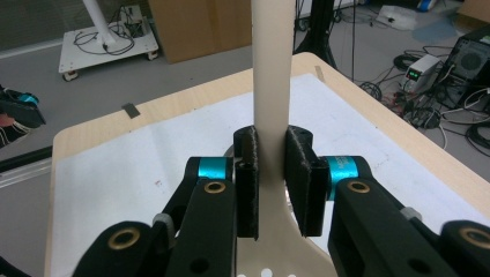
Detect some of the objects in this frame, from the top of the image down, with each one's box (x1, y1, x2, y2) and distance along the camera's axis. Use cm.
- cardboard box: [149, 0, 252, 63]; 171.0 cm
- black tripod stand: [294, 0, 336, 69]; 122.4 cm
- white wheeled base: [59, 18, 158, 81]; 176.6 cm
- black computer tower: [435, 25, 490, 108]; 124.6 cm
- white power supply box: [401, 54, 440, 92]; 137.5 cm
- white paper sheet: [51, 75, 490, 276]; 38.4 cm

